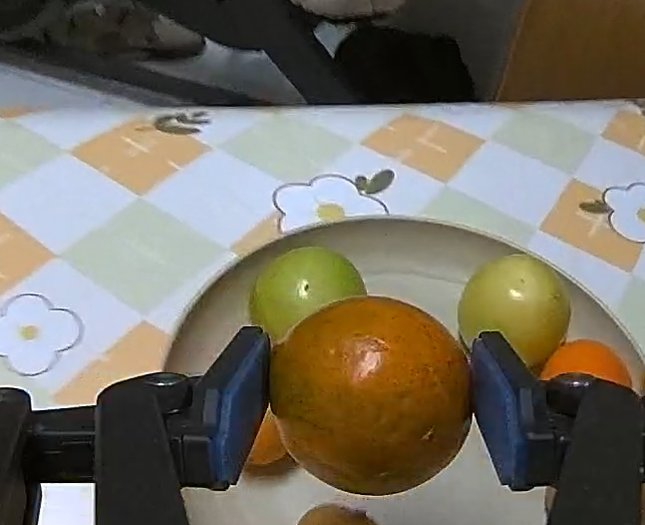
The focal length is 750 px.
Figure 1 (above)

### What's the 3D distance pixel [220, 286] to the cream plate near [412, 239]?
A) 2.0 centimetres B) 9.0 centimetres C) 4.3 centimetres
B

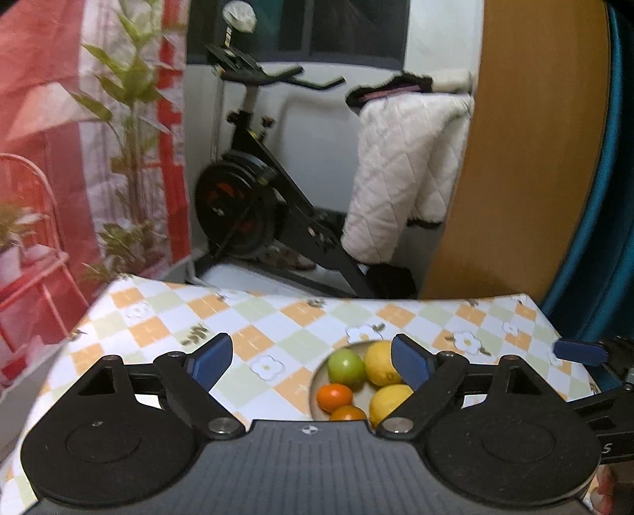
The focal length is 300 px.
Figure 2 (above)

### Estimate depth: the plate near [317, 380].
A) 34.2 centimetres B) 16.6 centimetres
A

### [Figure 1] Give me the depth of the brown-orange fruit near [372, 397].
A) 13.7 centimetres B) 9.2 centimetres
A

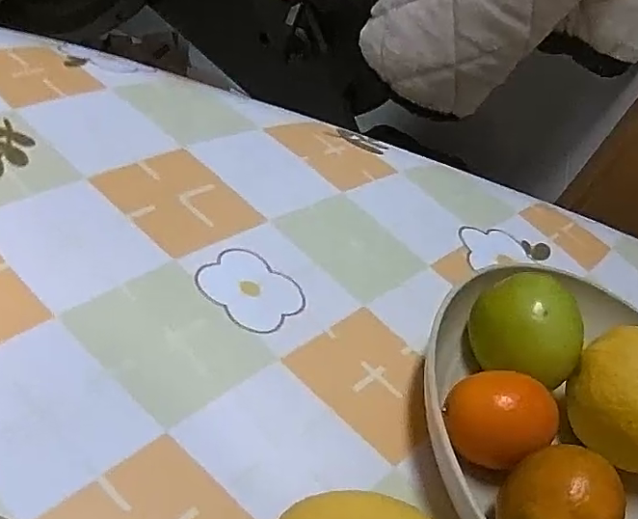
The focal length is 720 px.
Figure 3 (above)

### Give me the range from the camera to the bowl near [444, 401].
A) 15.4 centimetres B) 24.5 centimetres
B

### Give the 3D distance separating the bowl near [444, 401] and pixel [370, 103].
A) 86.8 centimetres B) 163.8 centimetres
A

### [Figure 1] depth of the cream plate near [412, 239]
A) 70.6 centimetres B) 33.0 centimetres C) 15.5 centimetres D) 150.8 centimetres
B

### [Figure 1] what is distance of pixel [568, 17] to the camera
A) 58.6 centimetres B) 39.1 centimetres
A

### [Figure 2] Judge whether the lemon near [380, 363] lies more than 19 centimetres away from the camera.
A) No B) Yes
B

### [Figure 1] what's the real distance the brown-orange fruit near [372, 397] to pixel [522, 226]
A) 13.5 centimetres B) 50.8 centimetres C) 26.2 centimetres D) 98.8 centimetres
C

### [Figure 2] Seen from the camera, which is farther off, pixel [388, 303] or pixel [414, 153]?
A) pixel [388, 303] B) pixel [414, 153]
B

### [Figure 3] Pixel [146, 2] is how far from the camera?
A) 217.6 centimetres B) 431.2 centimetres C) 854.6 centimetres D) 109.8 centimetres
D

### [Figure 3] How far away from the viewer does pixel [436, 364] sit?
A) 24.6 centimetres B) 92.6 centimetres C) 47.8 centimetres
A

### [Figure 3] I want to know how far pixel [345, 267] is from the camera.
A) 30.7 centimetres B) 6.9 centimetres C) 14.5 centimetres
A

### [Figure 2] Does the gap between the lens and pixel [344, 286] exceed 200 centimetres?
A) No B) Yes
A

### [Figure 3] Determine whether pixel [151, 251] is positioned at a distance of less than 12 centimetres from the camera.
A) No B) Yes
A

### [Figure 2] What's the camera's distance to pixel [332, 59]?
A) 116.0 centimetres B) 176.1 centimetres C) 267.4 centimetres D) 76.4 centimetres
A

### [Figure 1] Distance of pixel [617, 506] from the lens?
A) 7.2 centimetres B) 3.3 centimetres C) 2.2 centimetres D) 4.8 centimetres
A

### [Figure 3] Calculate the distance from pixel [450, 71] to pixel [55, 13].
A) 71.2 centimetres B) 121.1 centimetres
A

